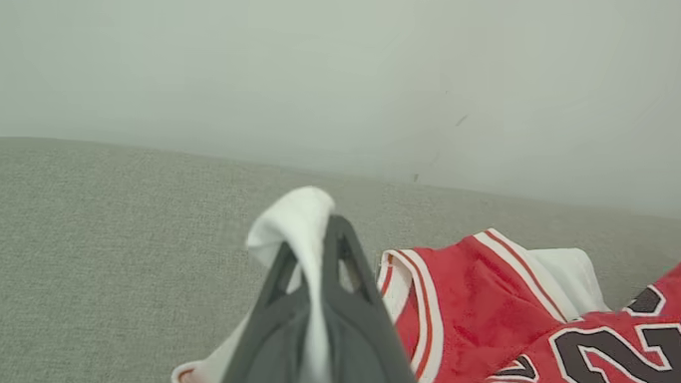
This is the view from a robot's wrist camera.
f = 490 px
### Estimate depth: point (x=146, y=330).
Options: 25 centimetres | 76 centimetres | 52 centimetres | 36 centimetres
25 centimetres

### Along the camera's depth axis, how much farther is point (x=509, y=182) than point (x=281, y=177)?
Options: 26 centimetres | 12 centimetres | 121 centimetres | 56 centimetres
26 centimetres

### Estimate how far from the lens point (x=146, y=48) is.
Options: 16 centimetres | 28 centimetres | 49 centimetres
49 centimetres

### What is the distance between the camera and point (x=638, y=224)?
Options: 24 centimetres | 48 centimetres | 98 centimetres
48 centimetres

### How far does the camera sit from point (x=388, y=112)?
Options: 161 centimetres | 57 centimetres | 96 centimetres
57 centimetres

